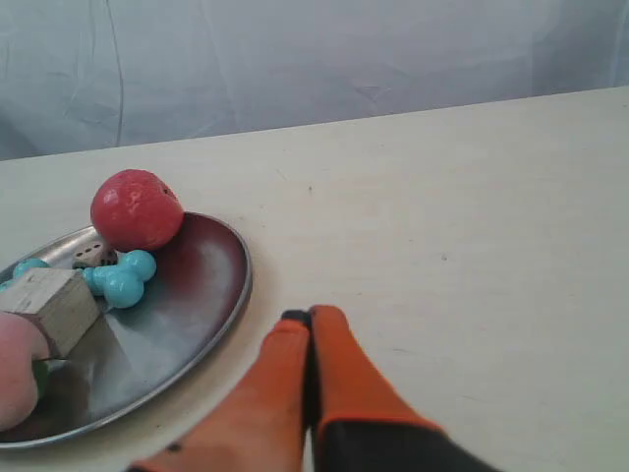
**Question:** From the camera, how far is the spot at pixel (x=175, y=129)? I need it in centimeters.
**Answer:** It's 85.6 cm away.

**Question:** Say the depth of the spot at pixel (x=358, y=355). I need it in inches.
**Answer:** Around 3.7 in.

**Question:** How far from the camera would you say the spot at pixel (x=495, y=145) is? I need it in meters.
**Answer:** 0.552 m, roughly.

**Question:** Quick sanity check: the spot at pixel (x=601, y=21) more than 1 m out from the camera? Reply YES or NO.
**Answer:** NO

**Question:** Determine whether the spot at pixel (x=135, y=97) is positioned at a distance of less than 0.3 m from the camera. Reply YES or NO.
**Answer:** NO

